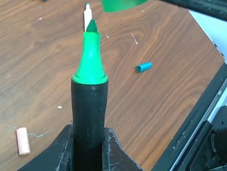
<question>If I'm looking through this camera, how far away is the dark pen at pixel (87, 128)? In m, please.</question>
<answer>The depth is 0.111 metres.</answer>
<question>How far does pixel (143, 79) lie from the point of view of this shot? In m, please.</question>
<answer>0.458 metres.</answer>
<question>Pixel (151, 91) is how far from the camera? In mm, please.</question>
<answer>The depth is 457 millimetres.</answer>
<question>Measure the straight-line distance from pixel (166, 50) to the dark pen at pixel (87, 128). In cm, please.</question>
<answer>About 44.2 centimetres apart.</answer>
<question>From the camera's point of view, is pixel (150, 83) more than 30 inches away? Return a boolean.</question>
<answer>False</answer>
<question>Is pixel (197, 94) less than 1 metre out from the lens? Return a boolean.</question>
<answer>True</answer>
